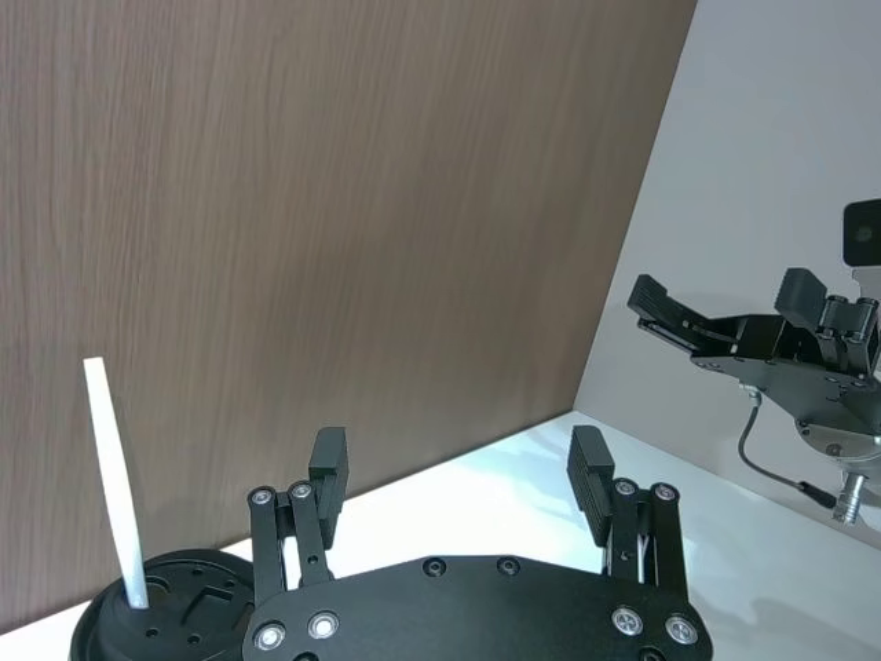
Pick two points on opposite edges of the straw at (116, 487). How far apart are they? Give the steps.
Real size ≈ 11.1 cm
Endpoints: (93, 358), (138, 608)
Apparent size = √((138 − 93)² + (608 − 358)²) = 254 px
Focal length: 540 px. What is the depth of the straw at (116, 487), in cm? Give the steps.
Distance = focal length × real size ÷ apparent size = 540 × 11.1 ÷ 254 = 23.6 cm
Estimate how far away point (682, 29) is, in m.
0.77
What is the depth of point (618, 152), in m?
0.75
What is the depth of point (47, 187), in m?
0.26
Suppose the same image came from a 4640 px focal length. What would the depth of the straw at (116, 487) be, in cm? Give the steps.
Distance = focal length × real size ÷ apparent size = 4640 × 11.1 ÷ 254 = 202.8 cm
